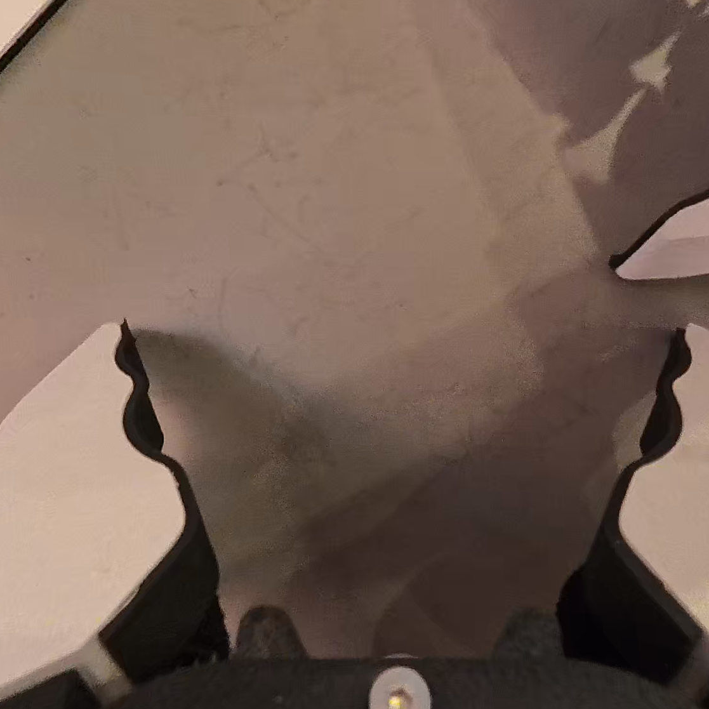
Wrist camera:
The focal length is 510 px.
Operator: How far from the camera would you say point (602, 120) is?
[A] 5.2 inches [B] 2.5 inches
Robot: [A] 5.2 inches
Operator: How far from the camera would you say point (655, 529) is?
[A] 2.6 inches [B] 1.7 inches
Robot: [A] 2.6 inches
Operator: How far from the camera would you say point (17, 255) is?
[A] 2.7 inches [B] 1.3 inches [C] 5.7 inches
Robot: [C] 5.7 inches
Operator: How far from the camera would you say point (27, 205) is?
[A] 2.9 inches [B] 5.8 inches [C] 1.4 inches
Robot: [B] 5.8 inches
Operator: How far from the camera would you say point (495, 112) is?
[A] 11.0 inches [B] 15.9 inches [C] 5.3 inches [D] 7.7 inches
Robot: [C] 5.3 inches
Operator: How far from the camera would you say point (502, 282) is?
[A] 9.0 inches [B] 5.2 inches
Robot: [B] 5.2 inches
